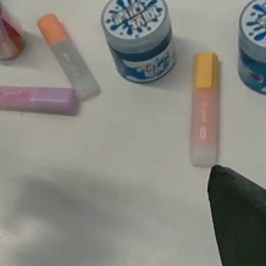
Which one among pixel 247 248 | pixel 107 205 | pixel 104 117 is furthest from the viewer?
pixel 104 117

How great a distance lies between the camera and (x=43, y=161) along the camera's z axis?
0.47 meters

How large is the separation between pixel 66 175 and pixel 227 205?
33.7 centimetres

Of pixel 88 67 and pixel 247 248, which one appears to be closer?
pixel 247 248

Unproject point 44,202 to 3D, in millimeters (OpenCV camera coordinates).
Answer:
(-84, 65, 449)

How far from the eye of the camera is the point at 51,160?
468 mm

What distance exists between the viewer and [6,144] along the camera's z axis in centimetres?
48.5

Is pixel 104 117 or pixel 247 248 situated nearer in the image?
pixel 247 248

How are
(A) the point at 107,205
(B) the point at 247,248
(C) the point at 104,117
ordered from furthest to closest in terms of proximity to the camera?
1. (C) the point at 104,117
2. (A) the point at 107,205
3. (B) the point at 247,248

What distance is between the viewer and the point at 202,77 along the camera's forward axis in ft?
1.52

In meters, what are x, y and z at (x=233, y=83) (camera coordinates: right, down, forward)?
(0.096, -0.048, 0.472)

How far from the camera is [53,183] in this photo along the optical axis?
17.96 inches

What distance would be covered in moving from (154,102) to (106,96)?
0.164ft

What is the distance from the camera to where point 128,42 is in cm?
43.5

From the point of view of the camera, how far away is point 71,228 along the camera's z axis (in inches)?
17.06

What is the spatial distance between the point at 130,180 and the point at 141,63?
11.1cm

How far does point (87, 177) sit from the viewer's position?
45.3 cm

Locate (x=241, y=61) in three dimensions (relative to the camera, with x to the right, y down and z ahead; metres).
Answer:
(0.098, -0.066, 0.448)

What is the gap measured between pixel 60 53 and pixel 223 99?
17.9 cm

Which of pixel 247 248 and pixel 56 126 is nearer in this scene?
pixel 247 248

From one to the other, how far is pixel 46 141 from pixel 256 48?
21.7cm

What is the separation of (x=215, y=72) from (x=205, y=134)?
6.8cm

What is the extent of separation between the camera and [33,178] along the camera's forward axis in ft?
1.52
